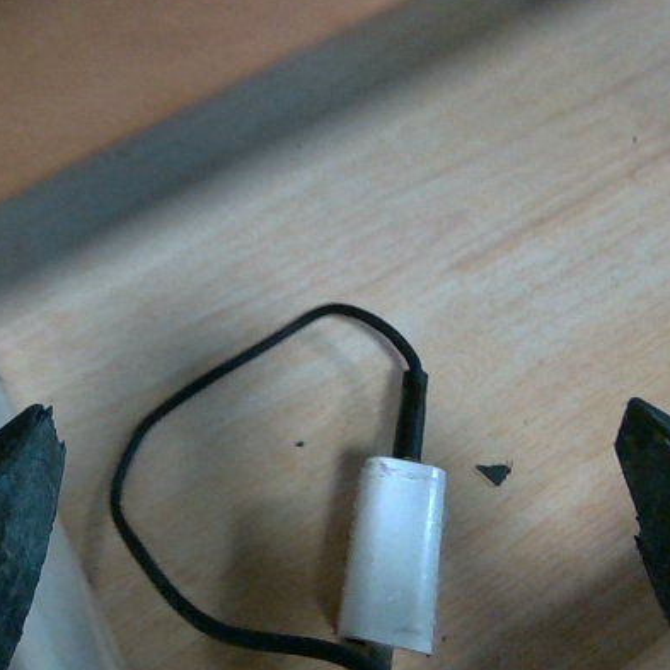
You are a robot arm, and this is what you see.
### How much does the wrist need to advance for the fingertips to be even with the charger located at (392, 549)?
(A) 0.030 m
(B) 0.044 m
B

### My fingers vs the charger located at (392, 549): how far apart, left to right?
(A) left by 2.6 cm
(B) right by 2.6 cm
B

